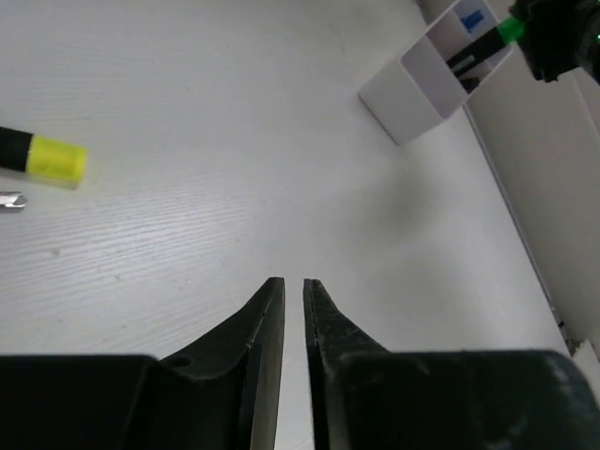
Only counting the approach direction, the yellow-ended highlighter near (31, 155) is forward of the fingertip plane by 0.120 metres.
The left/right displacement of the yellow-ended highlighter near (31, 155) relative to the tool tip is 0.170 metres left.
